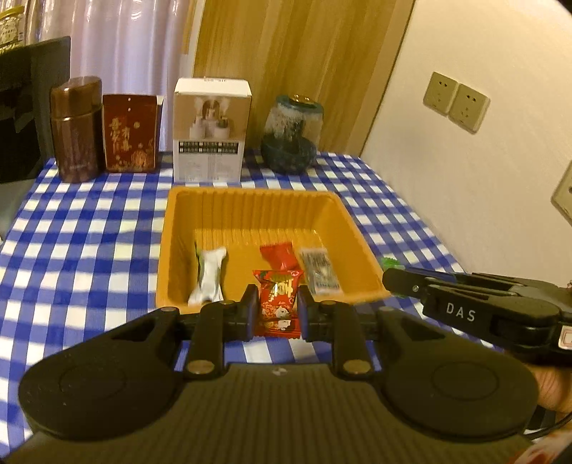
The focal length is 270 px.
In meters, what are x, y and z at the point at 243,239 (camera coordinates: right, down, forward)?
(-0.053, 0.021, 0.410)

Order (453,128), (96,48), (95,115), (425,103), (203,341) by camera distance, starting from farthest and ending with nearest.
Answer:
(96,48) → (425,103) → (453,128) → (95,115) → (203,341)

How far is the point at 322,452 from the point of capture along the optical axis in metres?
0.035

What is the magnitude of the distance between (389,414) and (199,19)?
0.614 meters

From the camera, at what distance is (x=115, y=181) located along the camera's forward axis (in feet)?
1.458

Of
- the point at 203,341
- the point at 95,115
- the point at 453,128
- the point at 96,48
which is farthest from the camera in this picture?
the point at 96,48

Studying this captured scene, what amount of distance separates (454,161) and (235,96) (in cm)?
46.9

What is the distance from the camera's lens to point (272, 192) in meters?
0.413

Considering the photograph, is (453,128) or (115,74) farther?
(115,74)

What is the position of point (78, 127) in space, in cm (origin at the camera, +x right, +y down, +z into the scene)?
(-35.7, -17.7, 35.4)

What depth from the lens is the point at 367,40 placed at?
0.518 m

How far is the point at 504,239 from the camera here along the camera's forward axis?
1.238 feet

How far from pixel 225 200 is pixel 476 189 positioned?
0.490m

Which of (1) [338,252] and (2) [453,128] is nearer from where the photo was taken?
(1) [338,252]

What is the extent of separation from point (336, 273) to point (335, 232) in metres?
0.065

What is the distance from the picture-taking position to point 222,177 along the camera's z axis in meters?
0.506

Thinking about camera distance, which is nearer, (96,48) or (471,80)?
(471,80)

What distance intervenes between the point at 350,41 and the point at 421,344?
2.196ft

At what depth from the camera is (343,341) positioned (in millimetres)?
72

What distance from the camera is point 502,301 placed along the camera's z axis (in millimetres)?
102

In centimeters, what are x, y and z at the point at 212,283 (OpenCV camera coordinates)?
(-8.0, 7.0, 31.3)

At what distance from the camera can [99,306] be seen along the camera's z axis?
0.860ft

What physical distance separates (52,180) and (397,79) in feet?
2.834
